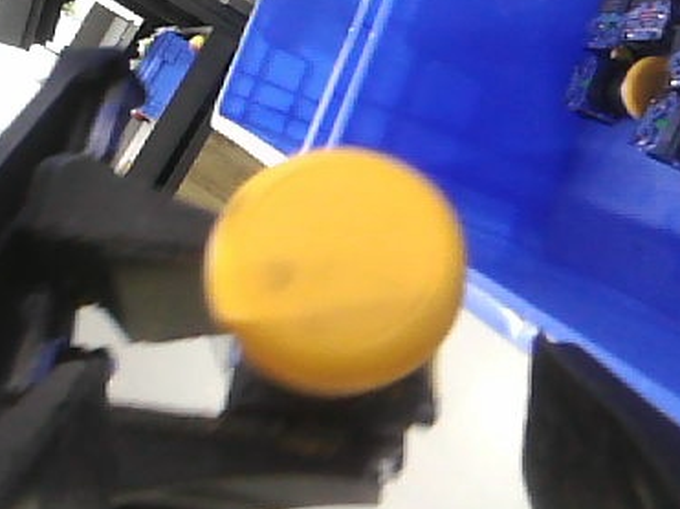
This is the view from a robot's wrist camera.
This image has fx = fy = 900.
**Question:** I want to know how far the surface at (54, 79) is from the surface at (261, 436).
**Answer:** ~111 mm

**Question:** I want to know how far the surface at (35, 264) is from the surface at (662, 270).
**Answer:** ~389 mm

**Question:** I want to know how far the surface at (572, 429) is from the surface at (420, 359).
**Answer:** ~32 mm

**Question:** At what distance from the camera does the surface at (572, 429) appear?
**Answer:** Roughly 101 mm.

